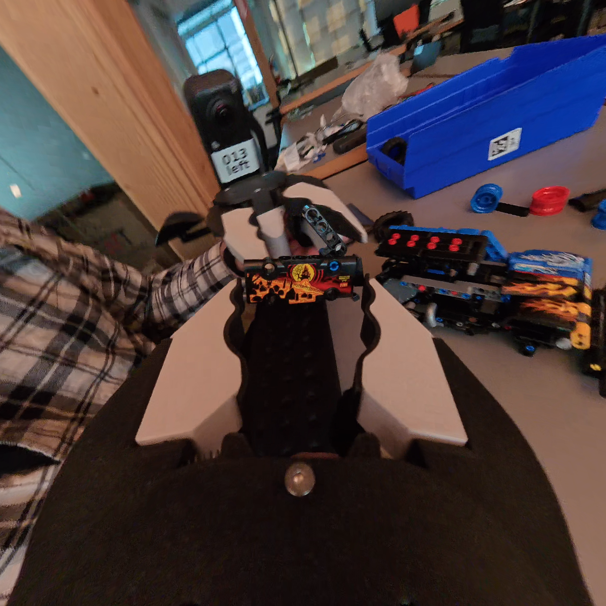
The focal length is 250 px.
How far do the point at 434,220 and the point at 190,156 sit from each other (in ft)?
1.72

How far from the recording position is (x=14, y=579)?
133 mm

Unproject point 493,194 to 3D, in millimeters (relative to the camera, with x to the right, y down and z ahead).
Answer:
(239, -137, 320)

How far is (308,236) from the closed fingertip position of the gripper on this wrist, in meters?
0.08

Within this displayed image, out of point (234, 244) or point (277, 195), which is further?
point (277, 195)

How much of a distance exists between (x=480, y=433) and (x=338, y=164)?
0.70m

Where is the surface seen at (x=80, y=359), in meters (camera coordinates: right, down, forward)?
(-0.193, 0.049, 0.220)

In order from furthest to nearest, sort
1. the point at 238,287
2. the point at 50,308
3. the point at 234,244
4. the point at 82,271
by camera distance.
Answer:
the point at 82,271
the point at 50,308
the point at 234,244
the point at 238,287

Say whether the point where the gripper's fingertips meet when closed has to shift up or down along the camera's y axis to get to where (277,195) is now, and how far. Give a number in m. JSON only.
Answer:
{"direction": "up", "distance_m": 0.080}

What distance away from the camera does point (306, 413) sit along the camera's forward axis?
21.9 cm

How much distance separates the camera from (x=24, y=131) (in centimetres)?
153.6

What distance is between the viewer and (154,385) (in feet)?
0.23

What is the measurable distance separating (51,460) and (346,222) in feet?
0.81

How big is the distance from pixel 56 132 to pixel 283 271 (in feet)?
8.07

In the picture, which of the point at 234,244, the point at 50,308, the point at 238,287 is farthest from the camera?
the point at 50,308

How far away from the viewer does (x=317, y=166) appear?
65.5cm

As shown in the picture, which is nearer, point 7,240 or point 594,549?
point 594,549

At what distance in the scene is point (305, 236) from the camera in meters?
0.23

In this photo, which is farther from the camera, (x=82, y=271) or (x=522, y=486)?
(x=82, y=271)

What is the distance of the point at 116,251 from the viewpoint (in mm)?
2398

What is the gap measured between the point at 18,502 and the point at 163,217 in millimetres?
600

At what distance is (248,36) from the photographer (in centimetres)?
367.6

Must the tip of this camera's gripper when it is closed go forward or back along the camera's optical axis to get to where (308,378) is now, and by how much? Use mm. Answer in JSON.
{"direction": "forward", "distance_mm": 90}

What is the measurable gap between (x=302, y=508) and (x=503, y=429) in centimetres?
5.3

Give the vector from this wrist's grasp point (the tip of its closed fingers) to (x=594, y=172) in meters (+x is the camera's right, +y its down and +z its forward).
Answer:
(0.360, -0.147, 0.161)

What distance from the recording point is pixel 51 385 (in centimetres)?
19.3

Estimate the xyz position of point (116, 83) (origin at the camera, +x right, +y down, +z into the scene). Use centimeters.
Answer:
(-33.5, -39.4, 45.7)
